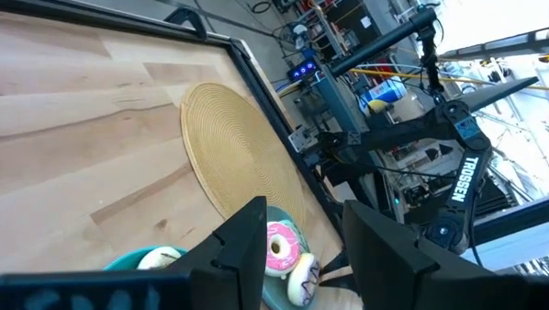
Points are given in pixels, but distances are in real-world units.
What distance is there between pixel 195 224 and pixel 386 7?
4625 millimetres

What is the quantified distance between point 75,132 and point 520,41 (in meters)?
3.235

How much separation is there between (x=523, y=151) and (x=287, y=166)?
4237 mm

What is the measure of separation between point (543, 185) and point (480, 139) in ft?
13.357

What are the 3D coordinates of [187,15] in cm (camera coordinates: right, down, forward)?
(-17.5, -28.2, 60.5)

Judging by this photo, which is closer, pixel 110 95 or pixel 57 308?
pixel 57 308

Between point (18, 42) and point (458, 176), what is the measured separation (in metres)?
0.651

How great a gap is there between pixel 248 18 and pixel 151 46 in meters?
3.222

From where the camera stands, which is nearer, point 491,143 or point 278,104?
point 491,143

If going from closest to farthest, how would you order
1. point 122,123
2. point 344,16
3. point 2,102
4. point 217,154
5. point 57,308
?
1. point 57,308
2. point 2,102
3. point 122,123
4. point 217,154
5. point 344,16

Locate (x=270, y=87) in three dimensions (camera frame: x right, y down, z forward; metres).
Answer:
(-0.012, -0.194, 0.867)

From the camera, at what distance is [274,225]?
464 millimetres

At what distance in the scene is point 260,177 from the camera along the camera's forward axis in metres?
0.582

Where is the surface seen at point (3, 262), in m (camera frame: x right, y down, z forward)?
(-0.200, 0.079, 0.222)

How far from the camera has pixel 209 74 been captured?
0.612 m

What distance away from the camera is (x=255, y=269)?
0.077 meters

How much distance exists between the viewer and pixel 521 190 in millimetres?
3532

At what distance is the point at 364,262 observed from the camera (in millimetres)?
86

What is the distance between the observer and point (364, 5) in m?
4.208

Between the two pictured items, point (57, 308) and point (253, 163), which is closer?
point (57, 308)

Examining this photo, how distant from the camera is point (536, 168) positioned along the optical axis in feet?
11.431

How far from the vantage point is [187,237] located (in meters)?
0.371

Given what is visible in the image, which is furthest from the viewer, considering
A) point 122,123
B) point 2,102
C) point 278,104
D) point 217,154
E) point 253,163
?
point 278,104
